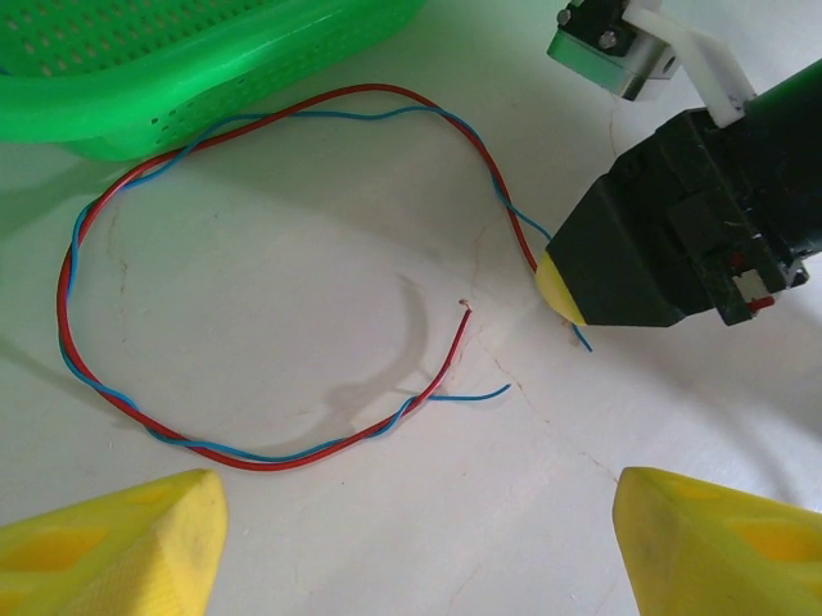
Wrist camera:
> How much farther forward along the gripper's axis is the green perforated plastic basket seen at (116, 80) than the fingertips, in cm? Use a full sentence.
The approach depth from the fingertips to the green perforated plastic basket is about 7.3 centimetres.
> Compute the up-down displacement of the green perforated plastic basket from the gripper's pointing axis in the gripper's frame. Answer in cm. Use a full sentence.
In the wrist view, the vertical jog that puts the tool tip in line with the green perforated plastic basket is 6.9 centimetres up.
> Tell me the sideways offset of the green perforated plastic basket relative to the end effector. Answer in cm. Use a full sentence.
Taken left-right from the claw, the green perforated plastic basket is located 7.9 centimetres to the left.
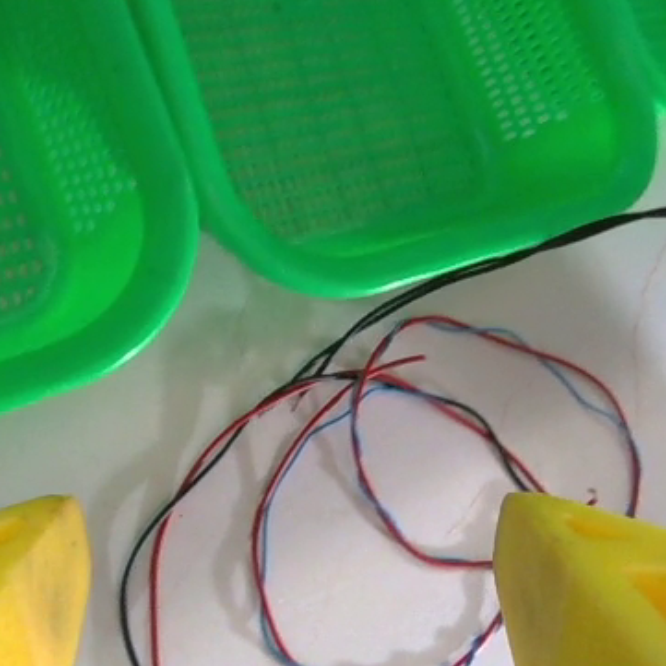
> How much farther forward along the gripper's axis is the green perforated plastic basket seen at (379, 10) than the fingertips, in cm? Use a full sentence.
The approach depth from the fingertips to the green perforated plastic basket seen at (379, 10) is about 41.1 centimetres.
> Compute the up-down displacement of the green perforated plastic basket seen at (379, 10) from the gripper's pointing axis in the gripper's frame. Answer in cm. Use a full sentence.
In the wrist view, the vertical jog that puts the tool tip in line with the green perforated plastic basket seen at (379, 10) is 1.8 centimetres up.
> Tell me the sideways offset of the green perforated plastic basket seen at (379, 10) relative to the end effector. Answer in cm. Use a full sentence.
Taken left-right from the claw, the green perforated plastic basket seen at (379, 10) is located 5.8 centimetres to the right.
